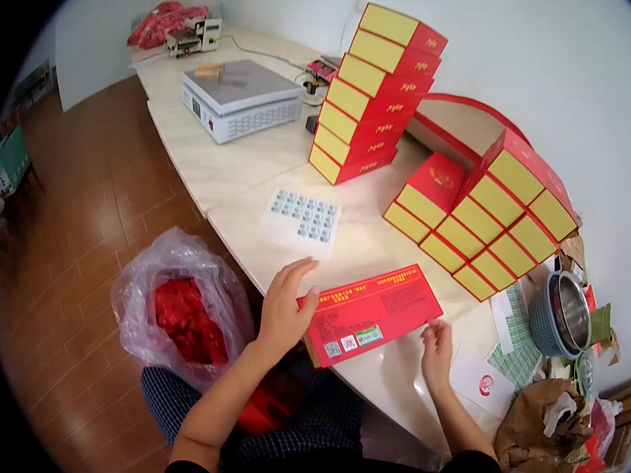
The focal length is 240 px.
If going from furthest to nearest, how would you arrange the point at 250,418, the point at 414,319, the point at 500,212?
the point at 500,212, the point at 250,418, the point at 414,319

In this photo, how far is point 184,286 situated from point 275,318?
792 millimetres

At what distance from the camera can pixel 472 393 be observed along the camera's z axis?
0.384m

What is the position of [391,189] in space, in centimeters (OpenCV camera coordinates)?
(22.6, -14.3, 69.7)

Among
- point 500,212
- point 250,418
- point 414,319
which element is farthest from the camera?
point 500,212

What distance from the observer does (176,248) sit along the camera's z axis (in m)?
0.651

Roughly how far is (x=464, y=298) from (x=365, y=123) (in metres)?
0.503

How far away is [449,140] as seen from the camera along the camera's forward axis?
0.634m

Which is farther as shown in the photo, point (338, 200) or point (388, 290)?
point (338, 200)

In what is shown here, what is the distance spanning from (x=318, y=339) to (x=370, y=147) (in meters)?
0.504

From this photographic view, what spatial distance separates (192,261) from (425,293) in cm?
60.9

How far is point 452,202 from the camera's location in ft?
1.648

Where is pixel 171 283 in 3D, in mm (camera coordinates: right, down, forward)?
(-600, 189, 865)

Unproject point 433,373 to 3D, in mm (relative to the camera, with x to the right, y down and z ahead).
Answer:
(186, 229, 319)

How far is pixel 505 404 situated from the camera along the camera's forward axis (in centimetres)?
36.4

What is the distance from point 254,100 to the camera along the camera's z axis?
64.2 centimetres

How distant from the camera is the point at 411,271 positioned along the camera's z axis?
1.511 ft

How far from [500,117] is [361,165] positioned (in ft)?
3.247

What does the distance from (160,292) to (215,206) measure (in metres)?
0.575

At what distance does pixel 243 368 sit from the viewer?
27.9 cm

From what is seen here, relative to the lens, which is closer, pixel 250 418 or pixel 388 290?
pixel 388 290

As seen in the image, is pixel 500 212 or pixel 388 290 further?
pixel 500 212

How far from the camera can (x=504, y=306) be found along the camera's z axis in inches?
20.97
